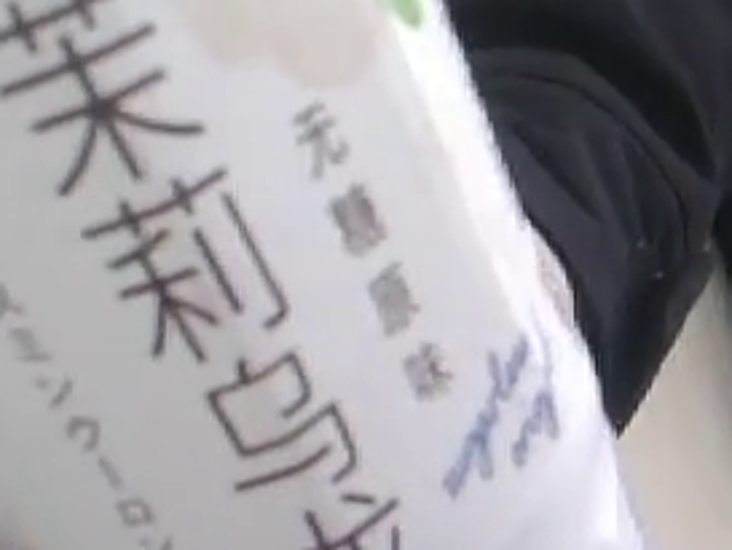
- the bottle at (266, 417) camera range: 10.2 centimetres
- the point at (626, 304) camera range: 30.3 centimetres
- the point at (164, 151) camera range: 9.2 centimetres
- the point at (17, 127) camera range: 9.1 centimetres
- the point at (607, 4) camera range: 32.2 centimetres
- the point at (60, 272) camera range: 9.6 centimetres
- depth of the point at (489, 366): 11.0 centimetres
